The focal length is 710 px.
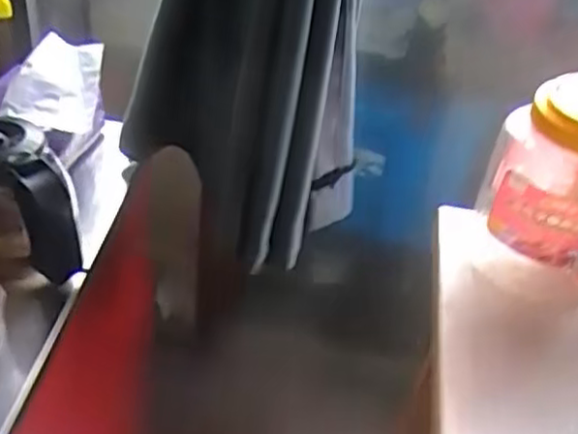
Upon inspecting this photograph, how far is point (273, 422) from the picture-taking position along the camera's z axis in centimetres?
170.1

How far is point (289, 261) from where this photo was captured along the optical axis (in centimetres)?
73.3

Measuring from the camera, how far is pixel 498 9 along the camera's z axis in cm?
83.0

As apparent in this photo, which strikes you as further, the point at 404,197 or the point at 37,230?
the point at 404,197

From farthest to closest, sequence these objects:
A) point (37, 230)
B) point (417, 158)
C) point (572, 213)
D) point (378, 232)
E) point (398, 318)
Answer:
1. point (398, 318)
2. point (378, 232)
3. point (417, 158)
4. point (37, 230)
5. point (572, 213)

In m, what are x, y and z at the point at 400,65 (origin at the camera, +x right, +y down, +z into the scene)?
(0.171, -0.232, 1.082)

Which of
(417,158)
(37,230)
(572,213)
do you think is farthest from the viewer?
(417,158)

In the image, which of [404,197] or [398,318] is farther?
[398,318]

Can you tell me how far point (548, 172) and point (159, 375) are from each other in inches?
51.43

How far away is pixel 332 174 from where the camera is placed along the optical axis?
748mm

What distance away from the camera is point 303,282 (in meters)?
1.50

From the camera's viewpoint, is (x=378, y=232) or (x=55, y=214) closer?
(x=55, y=214)

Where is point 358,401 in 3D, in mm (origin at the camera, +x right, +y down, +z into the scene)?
(159, 420, 1611)

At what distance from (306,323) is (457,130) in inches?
27.83

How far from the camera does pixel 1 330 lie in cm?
55.2

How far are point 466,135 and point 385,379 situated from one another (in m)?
0.72

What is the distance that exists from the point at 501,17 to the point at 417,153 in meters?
0.28

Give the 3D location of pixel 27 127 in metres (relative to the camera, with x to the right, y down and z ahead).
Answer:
(-0.228, -0.078, 0.627)

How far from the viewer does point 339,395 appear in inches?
64.17

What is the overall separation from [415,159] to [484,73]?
19.9 centimetres

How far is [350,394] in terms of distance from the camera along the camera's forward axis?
1620 mm

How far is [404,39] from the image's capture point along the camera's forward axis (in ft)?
3.30

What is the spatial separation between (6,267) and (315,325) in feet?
3.36
